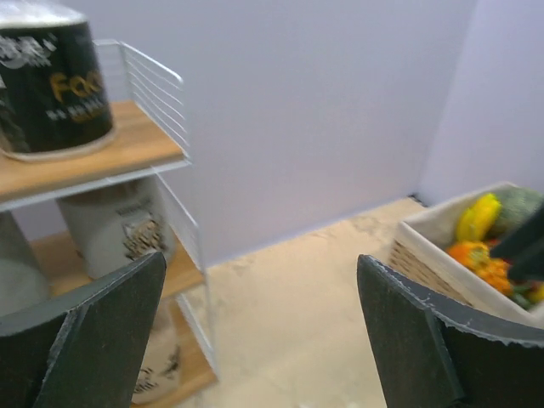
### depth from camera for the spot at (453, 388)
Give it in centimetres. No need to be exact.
7 cm

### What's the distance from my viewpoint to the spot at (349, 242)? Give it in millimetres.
836 mm

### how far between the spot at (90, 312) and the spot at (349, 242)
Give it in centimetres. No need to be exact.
79 cm

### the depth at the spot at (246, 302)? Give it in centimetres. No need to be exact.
67 cm

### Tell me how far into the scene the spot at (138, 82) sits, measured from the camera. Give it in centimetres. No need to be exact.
39 cm

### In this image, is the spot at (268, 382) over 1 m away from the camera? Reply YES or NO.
NO

